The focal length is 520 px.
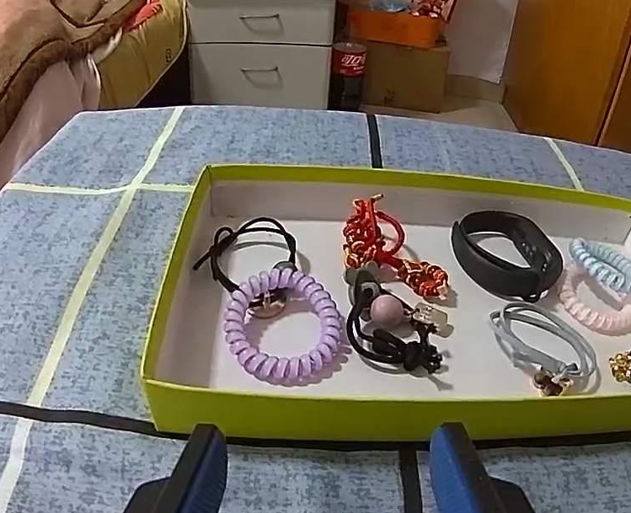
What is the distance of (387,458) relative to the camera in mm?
186

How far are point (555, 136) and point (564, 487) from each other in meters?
1.274

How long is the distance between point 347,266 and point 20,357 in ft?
0.530

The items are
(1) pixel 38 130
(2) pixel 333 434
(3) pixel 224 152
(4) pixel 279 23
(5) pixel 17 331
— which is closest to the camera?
(2) pixel 333 434

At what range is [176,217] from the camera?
0.974 ft

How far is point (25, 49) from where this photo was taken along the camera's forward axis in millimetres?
637

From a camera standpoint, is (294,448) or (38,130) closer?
(294,448)

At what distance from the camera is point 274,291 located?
0.243 meters

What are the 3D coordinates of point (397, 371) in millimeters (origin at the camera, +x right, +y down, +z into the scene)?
(35, 49, 217)

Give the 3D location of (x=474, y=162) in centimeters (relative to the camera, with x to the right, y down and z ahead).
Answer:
(11.5, -7.0, 36.2)

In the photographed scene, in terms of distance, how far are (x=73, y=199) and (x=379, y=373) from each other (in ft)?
0.733

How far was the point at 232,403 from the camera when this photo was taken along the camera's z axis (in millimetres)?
171

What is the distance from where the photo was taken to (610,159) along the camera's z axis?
15.61 inches

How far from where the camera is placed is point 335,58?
144.8cm

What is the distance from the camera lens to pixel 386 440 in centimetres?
18.6

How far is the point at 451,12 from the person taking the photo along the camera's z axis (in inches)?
57.76

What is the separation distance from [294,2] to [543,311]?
1182mm

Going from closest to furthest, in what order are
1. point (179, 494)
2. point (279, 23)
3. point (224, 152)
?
point (179, 494) < point (224, 152) < point (279, 23)

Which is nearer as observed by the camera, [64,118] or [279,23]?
[64,118]

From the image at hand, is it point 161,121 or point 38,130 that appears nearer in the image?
point 161,121

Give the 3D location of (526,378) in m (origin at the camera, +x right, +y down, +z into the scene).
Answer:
(0.096, 0.054, 0.217)

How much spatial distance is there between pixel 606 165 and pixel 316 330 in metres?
0.312

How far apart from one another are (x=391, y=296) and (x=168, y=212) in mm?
147
